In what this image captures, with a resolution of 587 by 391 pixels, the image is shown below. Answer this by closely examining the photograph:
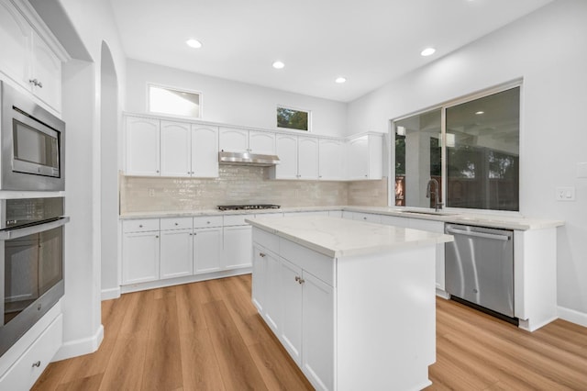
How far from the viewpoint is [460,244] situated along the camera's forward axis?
2.77 m

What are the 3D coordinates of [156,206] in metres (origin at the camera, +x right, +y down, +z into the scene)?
(-1.95, 0.16, 3.79)

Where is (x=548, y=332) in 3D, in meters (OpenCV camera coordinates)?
(2.17, 1.17, 2.26)

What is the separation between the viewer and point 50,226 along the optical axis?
1.59m

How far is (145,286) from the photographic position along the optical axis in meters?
3.29

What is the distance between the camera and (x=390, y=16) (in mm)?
2779

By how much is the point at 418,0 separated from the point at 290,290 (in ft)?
9.44

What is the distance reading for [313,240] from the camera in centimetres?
151

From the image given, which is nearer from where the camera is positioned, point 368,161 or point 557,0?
point 557,0

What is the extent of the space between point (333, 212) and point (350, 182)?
3.69ft

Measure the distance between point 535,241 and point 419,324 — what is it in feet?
5.40

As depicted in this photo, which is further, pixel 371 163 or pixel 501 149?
pixel 371 163

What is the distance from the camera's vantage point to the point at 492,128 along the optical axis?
318 cm

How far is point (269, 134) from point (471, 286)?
3.35 m

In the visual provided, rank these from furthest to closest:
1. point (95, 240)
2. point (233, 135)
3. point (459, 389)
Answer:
point (233, 135) → point (95, 240) → point (459, 389)

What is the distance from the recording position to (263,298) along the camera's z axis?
231cm

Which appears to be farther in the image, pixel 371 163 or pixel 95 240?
pixel 371 163

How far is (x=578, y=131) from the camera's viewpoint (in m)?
2.43

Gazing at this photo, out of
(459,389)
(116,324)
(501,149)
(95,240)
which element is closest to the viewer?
(459,389)

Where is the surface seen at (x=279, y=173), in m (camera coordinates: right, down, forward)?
(-0.24, -0.36, 4.43)

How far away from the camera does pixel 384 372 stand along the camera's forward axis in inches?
57.7

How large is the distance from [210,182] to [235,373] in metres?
2.92

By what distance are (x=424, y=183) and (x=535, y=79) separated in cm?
177
